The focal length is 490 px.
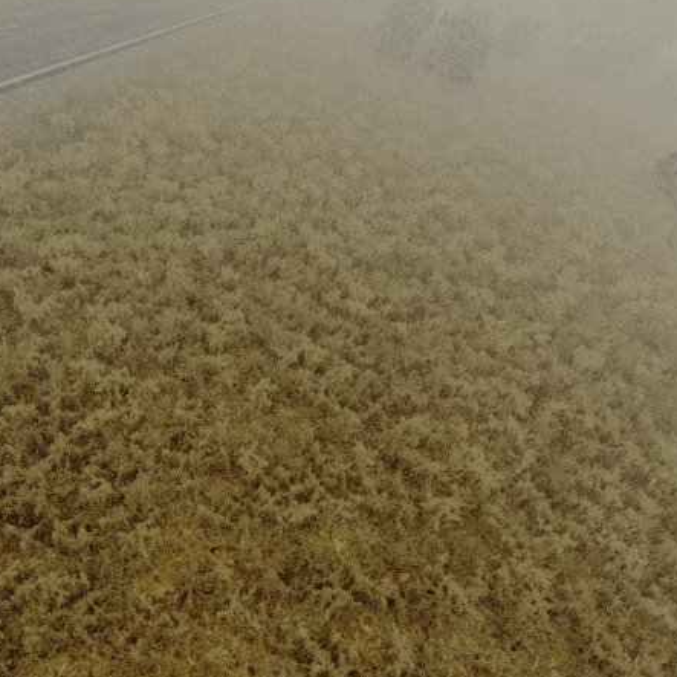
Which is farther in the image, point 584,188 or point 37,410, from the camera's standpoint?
point 584,188

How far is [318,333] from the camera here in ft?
32.6

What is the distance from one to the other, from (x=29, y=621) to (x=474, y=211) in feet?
47.8

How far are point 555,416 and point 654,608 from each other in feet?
10.2

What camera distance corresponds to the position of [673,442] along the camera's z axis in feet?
33.3

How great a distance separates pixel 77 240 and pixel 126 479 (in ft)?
17.3

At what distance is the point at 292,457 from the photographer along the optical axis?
7.77 m

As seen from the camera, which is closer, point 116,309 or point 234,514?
point 234,514

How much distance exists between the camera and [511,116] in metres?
24.5

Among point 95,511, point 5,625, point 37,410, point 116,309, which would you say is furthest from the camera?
point 116,309

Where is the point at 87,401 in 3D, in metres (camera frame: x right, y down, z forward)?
(-4.02, 0.99, 7.42)

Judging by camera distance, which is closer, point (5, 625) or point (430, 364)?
point (5, 625)

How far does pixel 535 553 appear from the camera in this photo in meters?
7.50

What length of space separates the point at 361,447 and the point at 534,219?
38.3ft

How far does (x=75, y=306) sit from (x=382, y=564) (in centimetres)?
682

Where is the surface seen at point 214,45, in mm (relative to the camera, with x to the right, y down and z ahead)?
(-5922, -13911, 22083)

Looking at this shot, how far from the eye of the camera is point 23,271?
28.1ft

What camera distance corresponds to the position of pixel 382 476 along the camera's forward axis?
7.46m

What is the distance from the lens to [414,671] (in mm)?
6021

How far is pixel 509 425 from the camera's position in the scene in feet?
29.5

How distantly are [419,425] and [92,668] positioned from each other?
18.0ft

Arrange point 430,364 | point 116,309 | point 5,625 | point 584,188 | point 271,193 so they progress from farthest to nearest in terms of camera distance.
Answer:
point 584,188 > point 271,193 > point 430,364 > point 116,309 > point 5,625

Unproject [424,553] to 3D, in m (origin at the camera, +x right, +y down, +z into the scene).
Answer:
(1.16, 3.04, 7.26)
